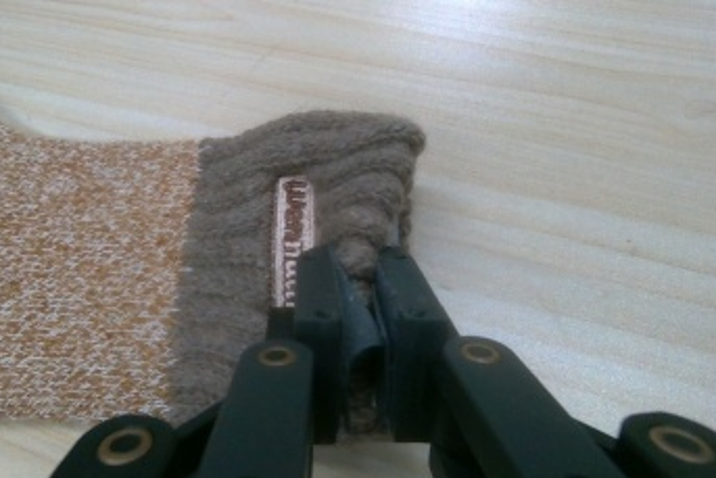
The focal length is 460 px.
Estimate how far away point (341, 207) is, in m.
0.108
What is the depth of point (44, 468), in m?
0.127
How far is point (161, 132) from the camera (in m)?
0.165
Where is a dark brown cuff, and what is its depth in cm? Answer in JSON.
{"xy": [337, 188], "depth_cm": 11.2}
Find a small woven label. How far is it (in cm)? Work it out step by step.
Location: (289, 239)
Edges: (274, 242), (314, 242)
Size in pixels = 314 - 274 = 40 px
Physical size: about 1.0 cm
Distance = focal length * physical size / size in pixels = 460 * 1.0 / 40 = 11.5 cm
